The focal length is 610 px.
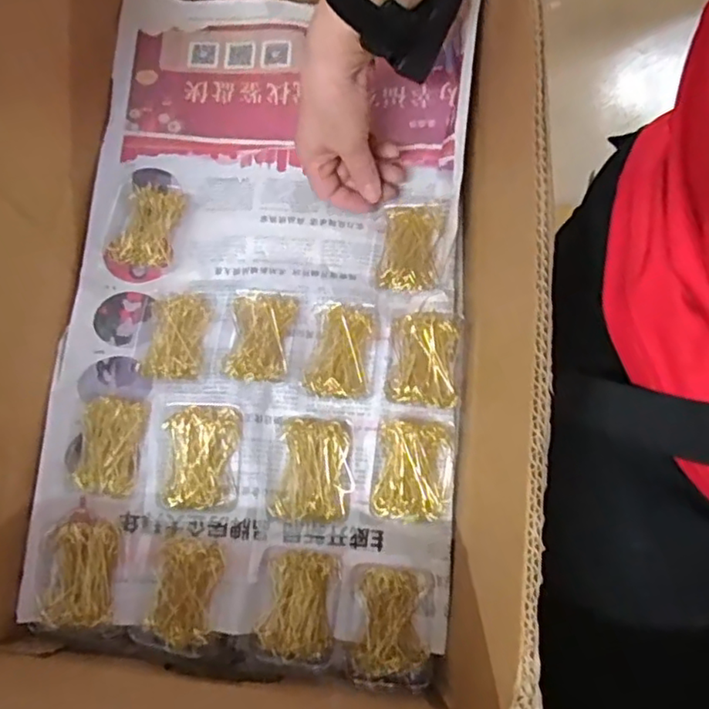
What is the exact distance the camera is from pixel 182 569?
0.424 m

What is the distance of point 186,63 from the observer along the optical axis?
1.864 ft

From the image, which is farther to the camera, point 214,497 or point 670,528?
point 214,497

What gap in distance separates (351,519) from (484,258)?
0.225 meters

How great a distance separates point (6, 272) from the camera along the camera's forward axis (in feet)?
1.420

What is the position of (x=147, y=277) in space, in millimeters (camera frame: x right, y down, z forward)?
(-175, -65, 513)

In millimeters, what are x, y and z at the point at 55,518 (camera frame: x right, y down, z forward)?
(-225, 123, 456)

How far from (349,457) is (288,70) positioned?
35.3 centimetres

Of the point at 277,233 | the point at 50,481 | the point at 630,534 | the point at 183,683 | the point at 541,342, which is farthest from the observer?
the point at 277,233

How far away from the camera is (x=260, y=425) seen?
0.466m

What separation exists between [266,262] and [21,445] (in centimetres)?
23.3

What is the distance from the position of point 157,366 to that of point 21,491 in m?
0.129

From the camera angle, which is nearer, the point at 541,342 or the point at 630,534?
the point at 541,342

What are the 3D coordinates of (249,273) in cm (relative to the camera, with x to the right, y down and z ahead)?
(-8.8, -6.8, 51.1)

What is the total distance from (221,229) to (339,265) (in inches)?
4.26

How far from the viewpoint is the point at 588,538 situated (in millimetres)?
343

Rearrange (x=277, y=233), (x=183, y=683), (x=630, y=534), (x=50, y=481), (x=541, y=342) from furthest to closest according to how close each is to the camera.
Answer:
(x=277, y=233)
(x=50, y=481)
(x=183, y=683)
(x=630, y=534)
(x=541, y=342)

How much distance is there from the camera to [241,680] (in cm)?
42.8

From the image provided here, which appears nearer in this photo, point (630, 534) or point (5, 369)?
point (630, 534)

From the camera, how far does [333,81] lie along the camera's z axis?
0.429m

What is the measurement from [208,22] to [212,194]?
17.5 cm

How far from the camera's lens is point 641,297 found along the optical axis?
1.122 feet

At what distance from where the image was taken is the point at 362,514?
0.455 metres
